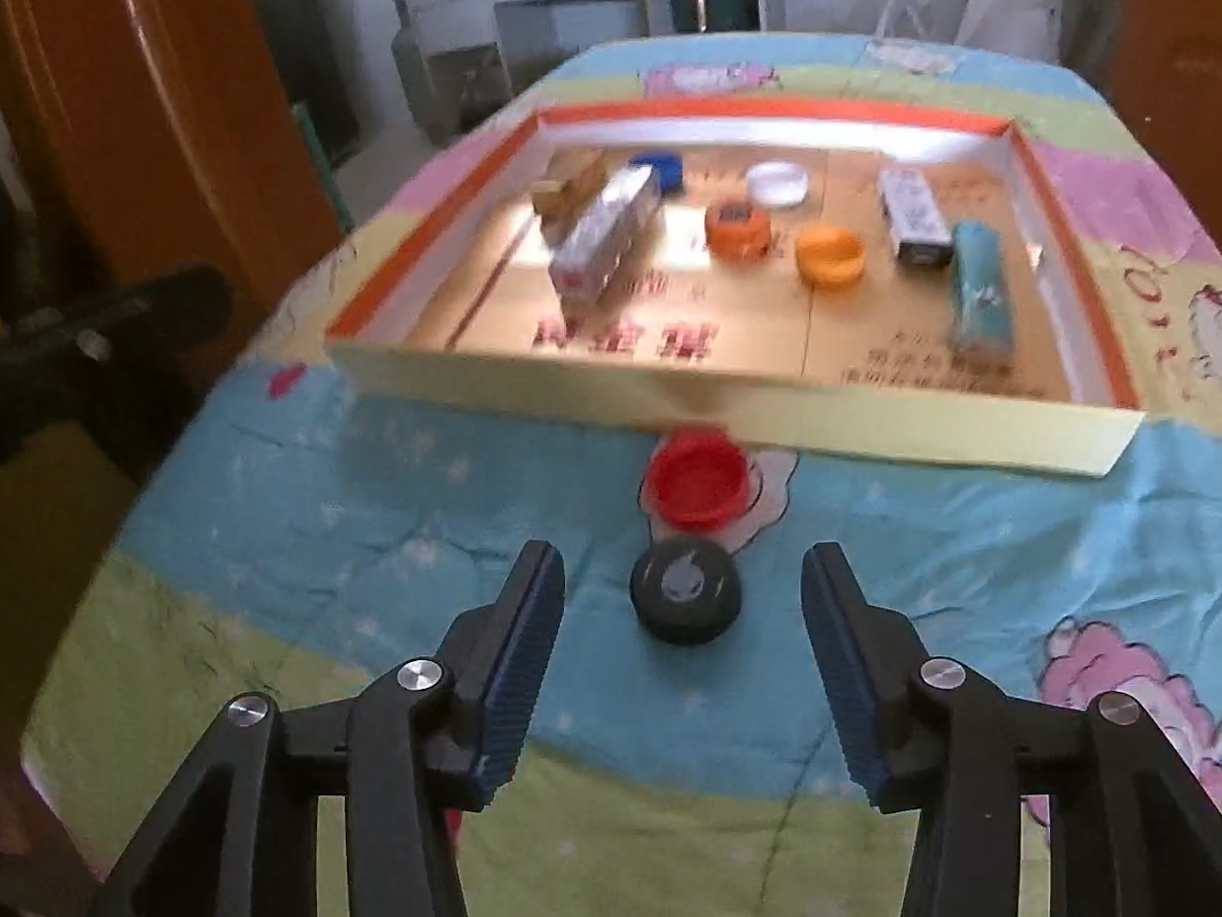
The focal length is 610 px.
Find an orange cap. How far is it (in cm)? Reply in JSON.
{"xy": [734, 227], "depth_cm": 25.8}
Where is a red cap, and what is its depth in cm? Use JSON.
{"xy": [695, 477], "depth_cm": 18.5}
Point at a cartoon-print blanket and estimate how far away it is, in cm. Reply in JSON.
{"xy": [679, 843], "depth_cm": 11.8}
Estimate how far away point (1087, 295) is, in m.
0.196
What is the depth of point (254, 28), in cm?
23.2
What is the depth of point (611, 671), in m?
0.152
